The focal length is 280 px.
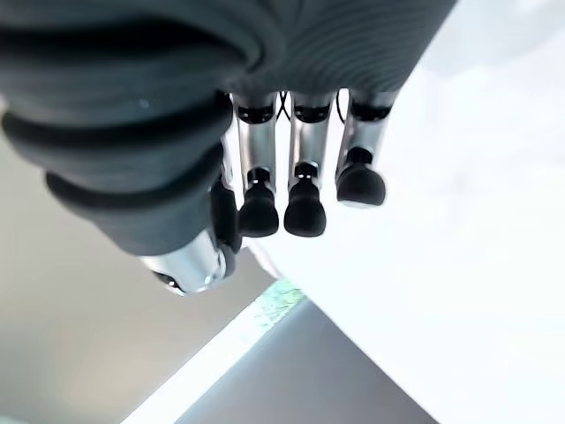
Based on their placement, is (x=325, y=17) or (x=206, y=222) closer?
(x=325, y=17)

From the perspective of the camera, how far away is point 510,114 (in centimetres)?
13.2

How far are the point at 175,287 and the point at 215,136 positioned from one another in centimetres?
6.2

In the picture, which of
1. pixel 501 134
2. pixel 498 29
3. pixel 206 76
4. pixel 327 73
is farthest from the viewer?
pixel 501 134

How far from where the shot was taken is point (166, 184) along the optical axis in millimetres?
63

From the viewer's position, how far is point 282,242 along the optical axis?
0.796 m

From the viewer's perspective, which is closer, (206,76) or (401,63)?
(206,76)

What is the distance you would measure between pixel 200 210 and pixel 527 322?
351 millimetres

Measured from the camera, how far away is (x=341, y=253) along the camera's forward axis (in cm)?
47.6

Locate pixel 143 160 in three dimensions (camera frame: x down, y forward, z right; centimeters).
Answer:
(-1.3, 5.4, -2.5)

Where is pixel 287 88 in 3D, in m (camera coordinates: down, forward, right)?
(-0.041, 0.082, 0.006)

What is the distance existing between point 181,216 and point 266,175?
74mm

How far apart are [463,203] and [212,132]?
0.206 meters

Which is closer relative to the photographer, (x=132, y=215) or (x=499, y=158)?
(x=132, y=215)

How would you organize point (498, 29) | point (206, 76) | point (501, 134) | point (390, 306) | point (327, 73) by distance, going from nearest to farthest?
point (206, 76), point (327, 73), point (498, 29), point (501, 134), point (390, 306)

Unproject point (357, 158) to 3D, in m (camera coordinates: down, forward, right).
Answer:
(-0.028, 0.115, 0.037)

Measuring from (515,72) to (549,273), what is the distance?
179 millimetres

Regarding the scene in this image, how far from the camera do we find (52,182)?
0.065m

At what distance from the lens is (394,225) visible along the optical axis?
30.1cm

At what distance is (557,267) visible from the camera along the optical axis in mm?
204

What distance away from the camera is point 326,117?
0.381ft

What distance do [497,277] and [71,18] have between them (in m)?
0.333

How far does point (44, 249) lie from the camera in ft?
2.634
